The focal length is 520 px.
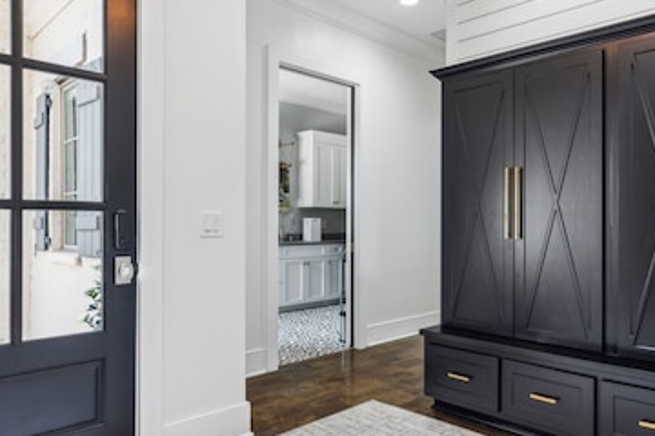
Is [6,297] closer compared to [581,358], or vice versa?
[6,297]

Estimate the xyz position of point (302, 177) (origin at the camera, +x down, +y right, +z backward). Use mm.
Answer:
(-571, -322, -7393)

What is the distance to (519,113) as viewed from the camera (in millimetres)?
2838

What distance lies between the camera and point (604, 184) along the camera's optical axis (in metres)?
2.49

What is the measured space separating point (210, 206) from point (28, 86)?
35.2 inches

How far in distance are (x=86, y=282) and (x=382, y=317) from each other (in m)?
3.13

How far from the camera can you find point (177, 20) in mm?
2526

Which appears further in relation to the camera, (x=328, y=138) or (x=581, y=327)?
(x=328, y=138)

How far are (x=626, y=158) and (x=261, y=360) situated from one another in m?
2.84

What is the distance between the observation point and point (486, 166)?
2990 millimetres

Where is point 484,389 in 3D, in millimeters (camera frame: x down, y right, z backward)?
(957, 882, -2843)

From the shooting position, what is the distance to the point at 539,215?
2738 millimetres

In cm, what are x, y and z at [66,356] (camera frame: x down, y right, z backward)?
(57, -106, -221)

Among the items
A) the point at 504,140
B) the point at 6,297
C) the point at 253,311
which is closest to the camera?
the point at 6,297

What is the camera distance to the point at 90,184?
2.29 meters

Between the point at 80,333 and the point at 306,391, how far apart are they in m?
1.69

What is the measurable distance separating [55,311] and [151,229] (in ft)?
1.65

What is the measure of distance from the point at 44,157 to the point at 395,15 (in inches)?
132

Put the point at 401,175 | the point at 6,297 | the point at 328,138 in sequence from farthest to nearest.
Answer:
the point at 328,138, the point at 401,175, the point at 6,297

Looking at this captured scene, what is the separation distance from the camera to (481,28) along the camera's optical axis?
129 inches

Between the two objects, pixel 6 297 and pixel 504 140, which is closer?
pixel 6 297

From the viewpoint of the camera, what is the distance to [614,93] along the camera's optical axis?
2.47 m

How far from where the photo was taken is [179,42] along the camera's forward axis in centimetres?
253
